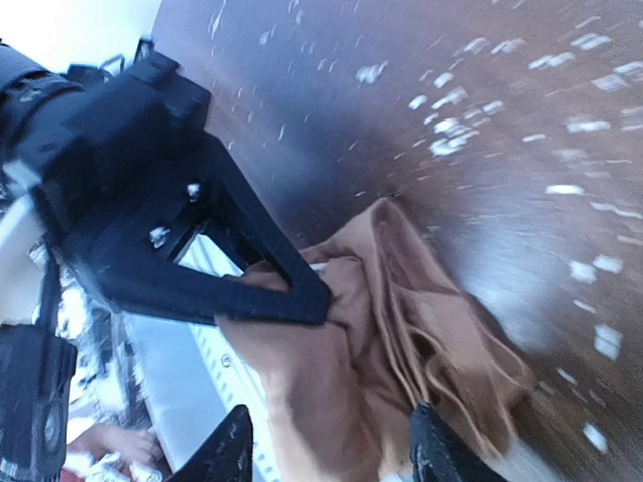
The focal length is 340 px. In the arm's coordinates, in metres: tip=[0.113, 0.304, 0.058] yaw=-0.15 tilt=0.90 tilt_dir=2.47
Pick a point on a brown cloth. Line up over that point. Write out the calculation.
Brown cloth: at (403, 341)
Going straight down, the gripper lands at: (400, 386)
Error right in the picture ≈ -0.002 m
Error up in the picture ≈ 0.017 m
Picture right, in the arm's axes = (cos(yaw), sin(yaw)) = (cos(-0.15), sin(-0.15)) = (0.989, -0.149)
Picture up, in the arm's axes = (-sin(yaw), cos(yaw)) = (0.149, 0.989)
Move = error right · picture right + error up · picture up = -0.002 · (0.989, -0.149) + 0.017 · (0.149, 0.989) = (0.001, 0.017) m
Goal = tip + move = (0.113, 0.304) + (0.001, 0.017) = (0.114, 0.321) m
Distance to move = √(0.001² + 0.017²) = 0.017 m
Lined up to begin with (within 0.02 m)? 0.017 < 0.02, so yes
